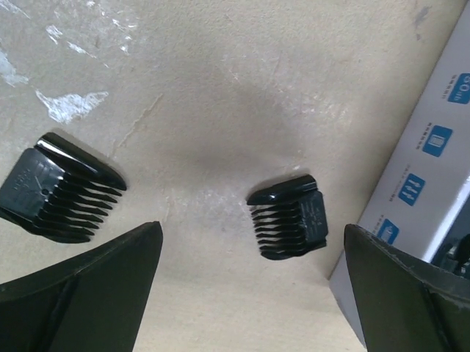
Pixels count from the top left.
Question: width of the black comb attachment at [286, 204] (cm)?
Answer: 4.4 centimeters

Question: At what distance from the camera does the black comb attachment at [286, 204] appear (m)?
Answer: 0.188 meters

